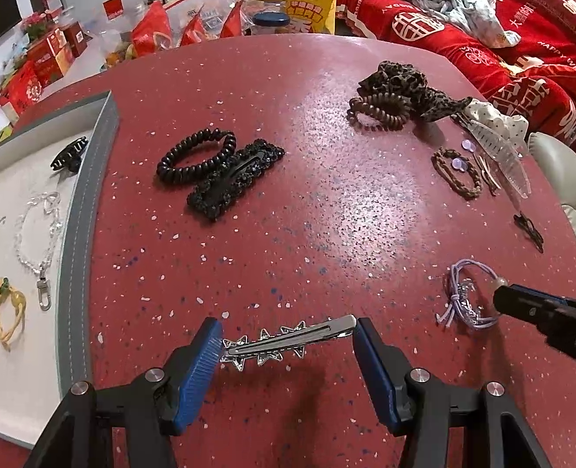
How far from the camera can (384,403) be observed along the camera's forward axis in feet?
0.225

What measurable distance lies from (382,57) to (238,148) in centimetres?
29.2

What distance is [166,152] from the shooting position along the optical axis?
200 mm

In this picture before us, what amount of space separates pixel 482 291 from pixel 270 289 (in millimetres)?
163

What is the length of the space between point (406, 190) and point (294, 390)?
16.8 centimetres

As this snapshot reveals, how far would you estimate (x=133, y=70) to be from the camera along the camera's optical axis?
0.878 ft

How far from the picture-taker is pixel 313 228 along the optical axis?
177 millimetres

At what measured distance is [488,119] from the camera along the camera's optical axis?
0.798 ft

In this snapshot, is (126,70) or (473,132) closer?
(473,132)

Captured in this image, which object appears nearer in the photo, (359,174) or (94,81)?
(359,174)

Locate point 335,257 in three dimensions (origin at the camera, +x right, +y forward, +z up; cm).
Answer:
(3.0, 16.8, -1.5)

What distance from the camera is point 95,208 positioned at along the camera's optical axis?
0.165 metres

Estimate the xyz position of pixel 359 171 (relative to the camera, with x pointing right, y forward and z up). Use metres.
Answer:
(0.056, 0.204, 0.050)

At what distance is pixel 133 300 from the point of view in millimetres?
144

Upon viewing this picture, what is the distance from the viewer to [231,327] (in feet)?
0.470

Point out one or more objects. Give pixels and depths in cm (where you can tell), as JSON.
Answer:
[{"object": "black coil hair tie", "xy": [197, 157]}, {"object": "red speckled table", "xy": [328, 199], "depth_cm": 18.9}, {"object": "black beaded snap clip", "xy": [237, 179], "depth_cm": 17.9}, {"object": "clasp", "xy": [40, 238]}, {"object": "slim metal hair clip", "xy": [289, 339], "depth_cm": 11.6}]

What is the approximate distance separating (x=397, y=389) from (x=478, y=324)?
0.442 ft

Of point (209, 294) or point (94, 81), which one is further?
point (94, 81)
